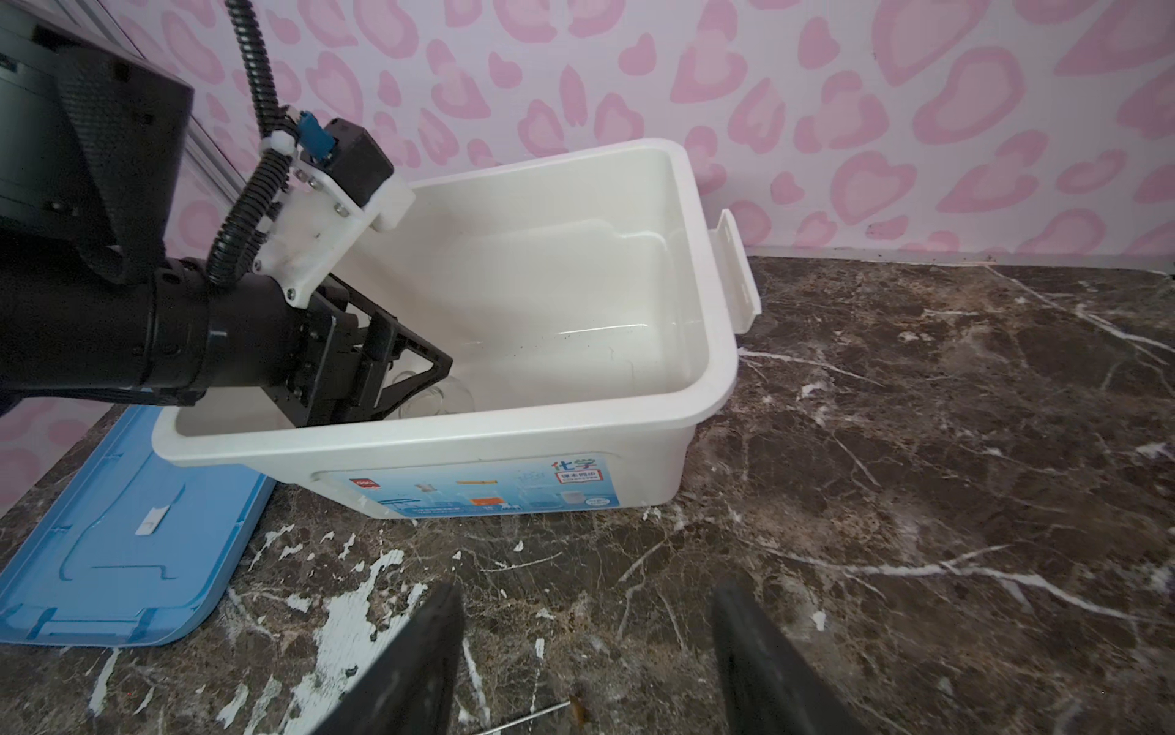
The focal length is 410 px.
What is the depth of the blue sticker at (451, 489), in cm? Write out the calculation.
Actual size ≈ 17.5 cm
Edge pixels: (364, 494), (611, 480)
Size in pixels = √((611 - 364)² + (494 - 480)²) = 247 px
Depth = focal length · actual size / size in pixels = 410 · 17.5 / 247 = 29.0 cm
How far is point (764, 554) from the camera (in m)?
0.297
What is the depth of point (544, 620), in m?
0.299
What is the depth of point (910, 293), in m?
0.405
